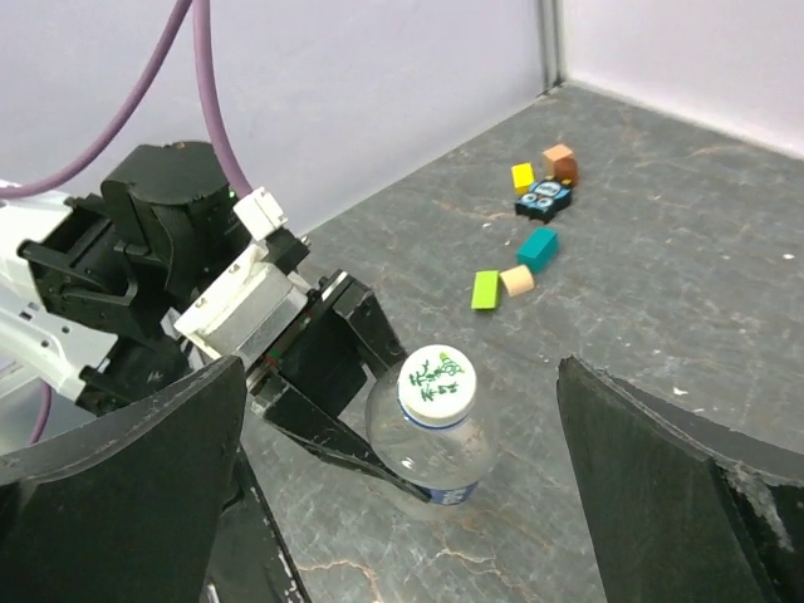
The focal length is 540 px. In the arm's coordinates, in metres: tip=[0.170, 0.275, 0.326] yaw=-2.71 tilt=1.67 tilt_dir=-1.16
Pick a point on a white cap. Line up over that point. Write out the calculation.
White cap: at (437, 376)
Where the gripper would land: below the image
Error right in the image ≈ 0.001 m
Error up in the image ≈ 0.031 m
Image right, in the arm's axes = (cos(yaw), sin(yaw)) = (cos(-2.71), sin(-2.71)) = (-0.908, -0.418)
Image up, in the arm's axes = (-sin(yaw), cos(yaw)) = (0.418, -0.908)
Move = error right × image right + error up × image up = 0.001 × (-0.908, -0.418) + 0.031 × (0.418, -0.908) = (0.012, -0.029) m
Target = tip + move = (0.170, 0.275) + (0.012, -0.029) = (0.182, 0.246) m
Distance to move = √(0.012² + (-0.029)²) = 0.031 m
Already lined up (within 0.02 m)? 0.031 ≥ 0.02, so no
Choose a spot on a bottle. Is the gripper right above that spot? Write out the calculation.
Bottle: at (430, 420)
Where the gripper would land: below the image
Error right in the image ≈ -0.004 m
Error up in the image ≈ 0.018 m
Image right, in the arm's axes = (cos(yaw), sin(yaw)) = (cos(-2.71), sin(-2.71)) = (-0.908, -0.418)
Image up, in the arm's axes = (-sin(yaw), cos(yaw)) = (0.418, -0.908)
Move = error right × image right + error up × image up = -0.004 × (-0.908, -0.418) + 0.018 × (0.418, -0.908) = (0.011, -0.015) m
Target = tip + move = (0.170, 0.275) + (0.011, -0.015) = (0.181, 0.260) m
Distance to move = √(0.011² + (-0.015)²) = 0.019 m
Lined up (within 0.02 m)? 0.019 < 0.02, so yes
